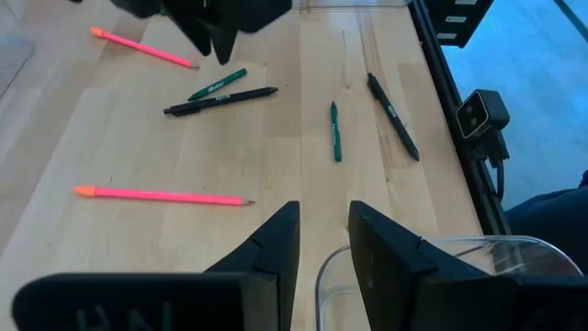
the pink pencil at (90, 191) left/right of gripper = left
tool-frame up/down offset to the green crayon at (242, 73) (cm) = 3.9 up
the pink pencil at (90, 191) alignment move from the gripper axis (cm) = 22.7 left / 7.3 down
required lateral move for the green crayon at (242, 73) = left
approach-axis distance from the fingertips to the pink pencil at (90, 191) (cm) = 18.5
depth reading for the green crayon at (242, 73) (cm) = 40.8
